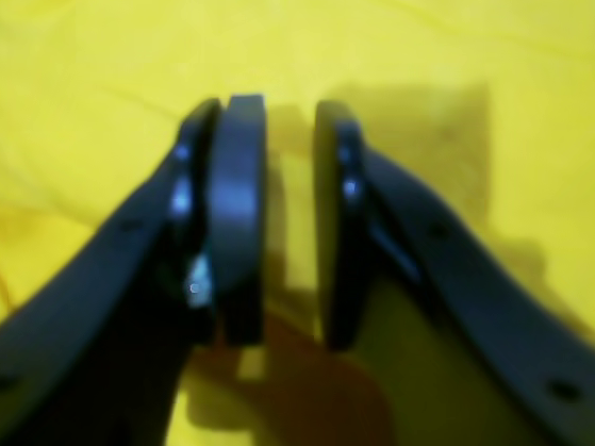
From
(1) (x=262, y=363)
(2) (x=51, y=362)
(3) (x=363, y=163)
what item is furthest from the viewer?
(1) (x=262, y=363)

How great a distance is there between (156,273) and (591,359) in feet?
0.18

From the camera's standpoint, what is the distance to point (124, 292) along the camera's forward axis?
0.07m

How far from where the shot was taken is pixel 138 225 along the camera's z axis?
84mm

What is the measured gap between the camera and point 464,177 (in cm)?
16.6

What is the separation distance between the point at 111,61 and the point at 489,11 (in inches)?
4.30

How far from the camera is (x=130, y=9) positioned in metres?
0.16

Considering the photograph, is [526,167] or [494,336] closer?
[494,336]

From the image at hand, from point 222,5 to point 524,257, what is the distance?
11.0 cm

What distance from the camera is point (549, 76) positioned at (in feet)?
0.56

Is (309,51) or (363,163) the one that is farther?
(309,51)

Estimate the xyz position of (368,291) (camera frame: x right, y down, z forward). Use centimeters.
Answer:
(1.1, 1.1, 9.6)

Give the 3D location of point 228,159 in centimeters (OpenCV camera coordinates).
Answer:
(-1.1, -1.0, 9.0)

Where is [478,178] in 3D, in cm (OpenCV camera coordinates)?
(5.1, -1.3, 16.7)

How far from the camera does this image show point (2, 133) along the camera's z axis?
0.472ft

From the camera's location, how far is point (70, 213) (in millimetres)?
142

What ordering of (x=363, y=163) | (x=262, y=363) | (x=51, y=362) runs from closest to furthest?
(x=51, y=362), (x=363, y=163), (x=262, y=363)

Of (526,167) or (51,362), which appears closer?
(51,362)

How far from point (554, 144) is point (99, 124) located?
12.8 cm

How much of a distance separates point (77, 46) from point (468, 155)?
11.3 centimetres

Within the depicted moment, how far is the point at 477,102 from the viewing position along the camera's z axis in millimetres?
167

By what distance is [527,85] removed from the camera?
0.554 ft

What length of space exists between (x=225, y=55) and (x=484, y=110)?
7.6cm
